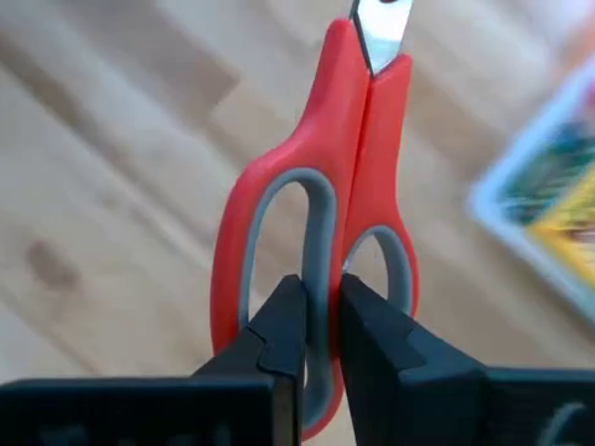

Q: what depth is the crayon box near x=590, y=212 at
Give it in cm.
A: 20.9
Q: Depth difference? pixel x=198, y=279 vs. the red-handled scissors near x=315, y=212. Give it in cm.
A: 12.7
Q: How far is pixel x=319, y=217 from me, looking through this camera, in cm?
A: 9.4
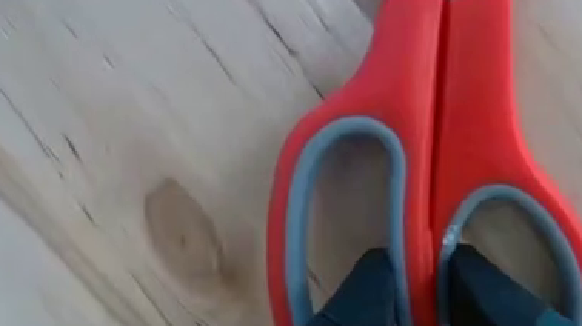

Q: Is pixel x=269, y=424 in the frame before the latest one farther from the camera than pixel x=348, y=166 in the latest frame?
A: nope
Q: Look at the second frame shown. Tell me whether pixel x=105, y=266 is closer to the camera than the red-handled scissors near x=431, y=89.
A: nope
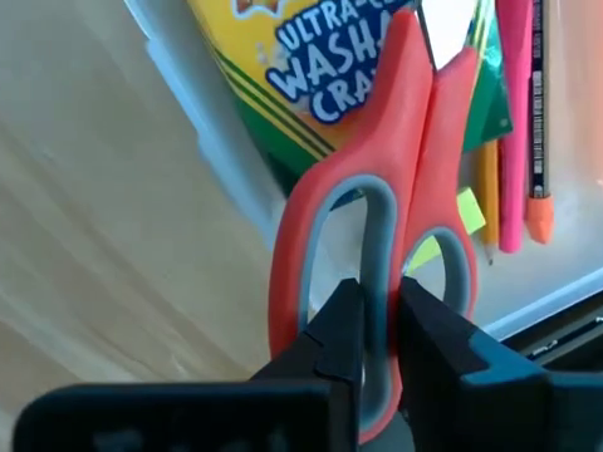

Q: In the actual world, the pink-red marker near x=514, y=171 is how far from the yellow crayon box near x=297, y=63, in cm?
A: 10.3
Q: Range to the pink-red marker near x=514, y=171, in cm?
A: 15.6
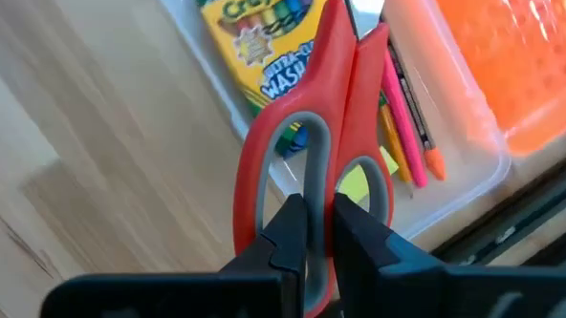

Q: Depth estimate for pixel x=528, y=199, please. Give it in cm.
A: 22.8
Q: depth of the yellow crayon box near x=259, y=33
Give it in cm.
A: 17.4
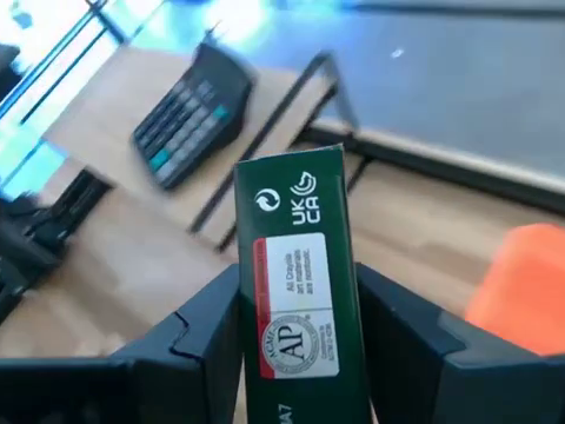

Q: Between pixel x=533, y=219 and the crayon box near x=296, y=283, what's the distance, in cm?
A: 39.5
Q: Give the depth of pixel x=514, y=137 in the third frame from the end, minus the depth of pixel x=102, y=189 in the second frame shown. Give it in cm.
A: 3.7
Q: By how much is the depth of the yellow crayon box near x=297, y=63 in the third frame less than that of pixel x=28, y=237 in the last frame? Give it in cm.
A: 50.1
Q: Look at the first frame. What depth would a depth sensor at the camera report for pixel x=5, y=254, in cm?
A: 21.4
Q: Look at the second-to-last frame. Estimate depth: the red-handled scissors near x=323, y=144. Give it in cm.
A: 9.2
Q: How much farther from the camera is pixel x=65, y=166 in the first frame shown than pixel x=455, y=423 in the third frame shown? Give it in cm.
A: 16.2
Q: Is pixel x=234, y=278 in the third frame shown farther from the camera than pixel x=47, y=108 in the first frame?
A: nope
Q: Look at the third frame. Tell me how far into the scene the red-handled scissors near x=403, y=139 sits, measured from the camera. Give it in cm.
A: 8.8
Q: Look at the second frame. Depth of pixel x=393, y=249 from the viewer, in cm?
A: 9.2
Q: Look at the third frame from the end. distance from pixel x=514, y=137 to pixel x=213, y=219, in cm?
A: 11.7
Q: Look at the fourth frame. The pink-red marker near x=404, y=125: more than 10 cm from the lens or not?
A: yep
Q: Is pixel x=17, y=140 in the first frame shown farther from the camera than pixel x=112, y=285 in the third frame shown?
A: yep
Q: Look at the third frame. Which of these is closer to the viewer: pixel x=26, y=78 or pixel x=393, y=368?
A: pixel x=393, y=368
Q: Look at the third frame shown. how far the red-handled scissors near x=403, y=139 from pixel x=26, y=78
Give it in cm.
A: 10.8
